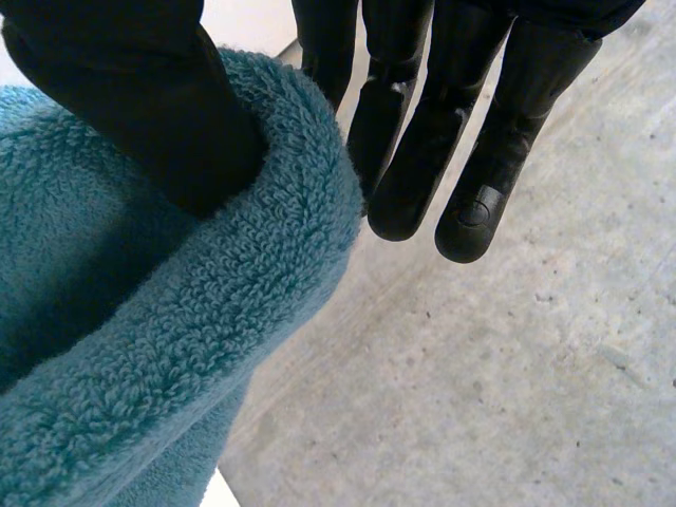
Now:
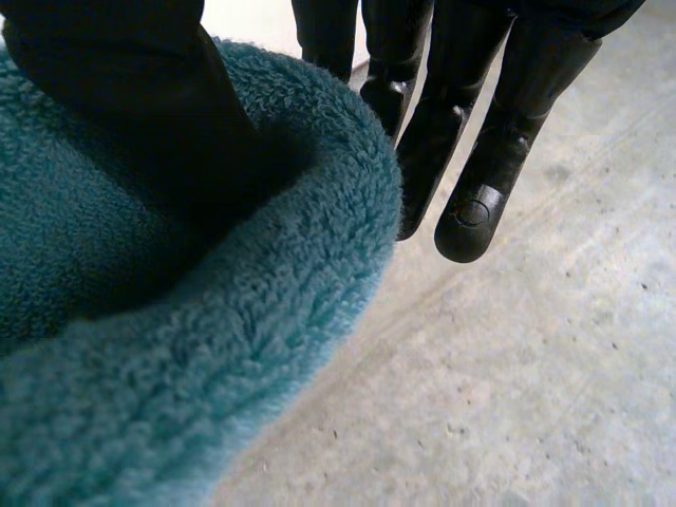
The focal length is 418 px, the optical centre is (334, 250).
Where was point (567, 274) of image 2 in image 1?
[652, 136]
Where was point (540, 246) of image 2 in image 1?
[619, 112]
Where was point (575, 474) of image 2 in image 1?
[667, 325]
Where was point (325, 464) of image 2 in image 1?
[423, 340]
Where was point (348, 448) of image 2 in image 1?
[442, 325]
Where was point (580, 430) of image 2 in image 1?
[671, 285]
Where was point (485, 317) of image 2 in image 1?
[564, 191]
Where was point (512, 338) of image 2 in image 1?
[595, 207]
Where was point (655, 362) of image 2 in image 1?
out of view
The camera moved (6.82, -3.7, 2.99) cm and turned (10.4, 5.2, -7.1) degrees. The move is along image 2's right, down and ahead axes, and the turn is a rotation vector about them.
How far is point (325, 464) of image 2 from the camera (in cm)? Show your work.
Match in image 1: (423, 340)
Lens distortion: small
With the camera's turn undone = (423, 340) rotated by (-10.4, -5.2, 7.1) degrees = (371, 430)
Shift in x = 371 - 325 = 46 px
Pixels from centre = 371 - 334 = 37 px
Depth = (focal length * move right - pixels from centre * move ahead) / shift = (418 * 6.82 - 37 * 2.99) / 46 = (2850.76 - 110.63) / 46 = 2740.13 / 46 = 59.6 cm
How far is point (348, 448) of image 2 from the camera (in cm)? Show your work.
Match in image 1: (442, 325)
Lens distortion: small
With the camera's turn undone = (442, 325) rotated by (-10.4, -5.2, 7.1) degrees = (392, 416)
Shift in x = 392 - 348 = 44 px
Pixels from centre = 392 - 334 = 58 px
Depth = (focal length * move right - pixels from centre * move ahead) / shift = (418 * 6.82 - 58 * 2.99) / 44 = (2850.76 - 173.42) / 44 = 2677.34 / 44 = 60.8 cm
